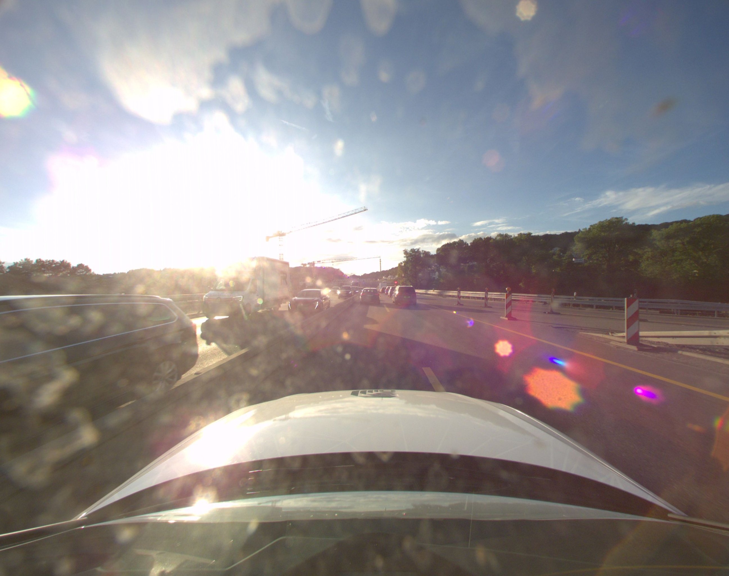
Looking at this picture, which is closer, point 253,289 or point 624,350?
point 624,350

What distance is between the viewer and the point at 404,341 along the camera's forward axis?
24.9 feet

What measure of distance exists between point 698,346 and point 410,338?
22.3 ft

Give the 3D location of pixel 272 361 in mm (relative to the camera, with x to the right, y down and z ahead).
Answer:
(-1755, 1330, 4910)

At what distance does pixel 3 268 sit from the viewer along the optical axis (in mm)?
67765

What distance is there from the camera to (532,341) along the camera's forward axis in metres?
7.29

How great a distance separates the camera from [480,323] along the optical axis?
35.8ft

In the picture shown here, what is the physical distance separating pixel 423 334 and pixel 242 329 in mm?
6468

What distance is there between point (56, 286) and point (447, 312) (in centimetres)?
2430

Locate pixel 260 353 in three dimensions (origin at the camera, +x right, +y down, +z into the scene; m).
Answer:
(-1.82, 1.11, 4.55)

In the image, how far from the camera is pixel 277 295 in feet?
56.5

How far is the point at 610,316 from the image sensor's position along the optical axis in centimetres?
1421

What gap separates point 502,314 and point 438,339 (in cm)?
812

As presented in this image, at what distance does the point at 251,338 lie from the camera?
8299 millimetres

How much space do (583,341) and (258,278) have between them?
14.4 metres

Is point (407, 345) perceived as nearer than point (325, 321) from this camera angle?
Yes

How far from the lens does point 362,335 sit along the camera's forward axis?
8.52 metres

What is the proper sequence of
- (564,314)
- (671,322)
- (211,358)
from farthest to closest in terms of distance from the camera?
(564,314) > (671,322) > (211,358)

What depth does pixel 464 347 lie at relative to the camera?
6679 mm

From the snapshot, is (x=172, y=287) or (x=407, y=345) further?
(x=172, y=287)

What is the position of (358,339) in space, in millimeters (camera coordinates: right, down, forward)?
(-315, 1509, 7914)

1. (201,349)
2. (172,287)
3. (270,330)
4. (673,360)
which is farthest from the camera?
(172,287)

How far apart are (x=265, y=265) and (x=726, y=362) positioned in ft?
55.1
